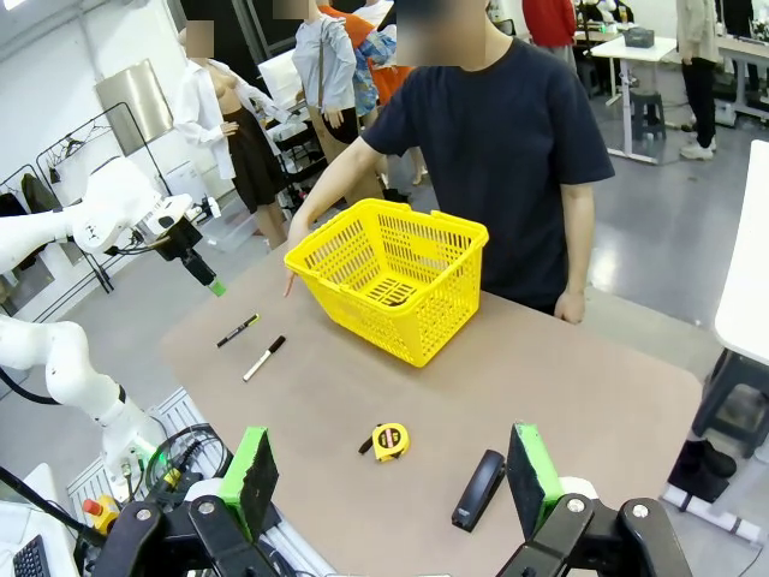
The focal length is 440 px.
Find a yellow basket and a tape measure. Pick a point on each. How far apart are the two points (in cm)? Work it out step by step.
Yellow basket: pixel (393, 271), depth ≈ 103.2 cm
Tape measure: pixel (391, 441), depth ≈ 68.4 cm
Offset in the image plane ≈ 29.9 cm
Depth offset = 103.2 - 68.4 = 34.8 cm
Straight-line distance = √(offset in the image plane² + depth offset²) = √(29.9² + 34.8²) = 45.9 cm
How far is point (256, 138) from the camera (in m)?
2.31
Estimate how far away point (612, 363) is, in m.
0.69
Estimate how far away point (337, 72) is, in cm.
196.3
